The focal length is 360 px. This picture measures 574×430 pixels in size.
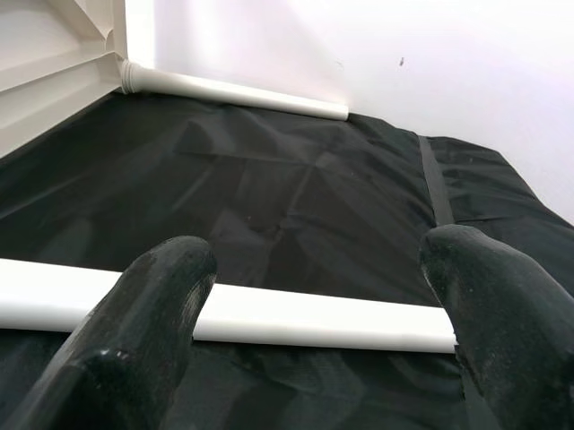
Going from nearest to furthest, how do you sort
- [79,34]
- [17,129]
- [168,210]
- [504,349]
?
[504,349] → [168,210] → [17,129] → [79,34]

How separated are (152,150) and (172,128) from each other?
0.269 feet

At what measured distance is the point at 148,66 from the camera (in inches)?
25.30

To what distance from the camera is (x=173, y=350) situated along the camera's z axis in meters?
0.072

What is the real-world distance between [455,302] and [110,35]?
2.013 feet

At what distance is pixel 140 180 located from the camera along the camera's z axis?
1.027ft

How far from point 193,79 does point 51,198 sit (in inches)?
15.94

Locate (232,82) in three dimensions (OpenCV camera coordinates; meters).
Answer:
(-0.102, -0.229, 0.656)

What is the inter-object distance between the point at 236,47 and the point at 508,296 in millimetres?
650

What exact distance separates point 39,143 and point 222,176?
0.604 feet

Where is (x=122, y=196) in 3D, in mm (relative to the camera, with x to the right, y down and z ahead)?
(-131, -10, 284)

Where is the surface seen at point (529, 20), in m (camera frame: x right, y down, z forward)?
(0.339, -0.267, 0.515)

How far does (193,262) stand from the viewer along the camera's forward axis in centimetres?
8.3

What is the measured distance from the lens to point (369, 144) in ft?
1.667

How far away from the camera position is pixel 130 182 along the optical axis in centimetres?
30.7

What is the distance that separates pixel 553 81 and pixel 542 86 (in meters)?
0.015

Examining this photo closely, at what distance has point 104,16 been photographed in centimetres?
51.8

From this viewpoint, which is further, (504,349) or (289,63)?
(289,63)

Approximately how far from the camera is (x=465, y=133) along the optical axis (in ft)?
1.943

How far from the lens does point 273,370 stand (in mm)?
175

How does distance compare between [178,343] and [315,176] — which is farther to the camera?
[315,176]

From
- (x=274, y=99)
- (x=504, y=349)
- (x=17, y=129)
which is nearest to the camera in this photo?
(x=504, y=349)

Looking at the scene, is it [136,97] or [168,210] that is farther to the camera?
[136,97]
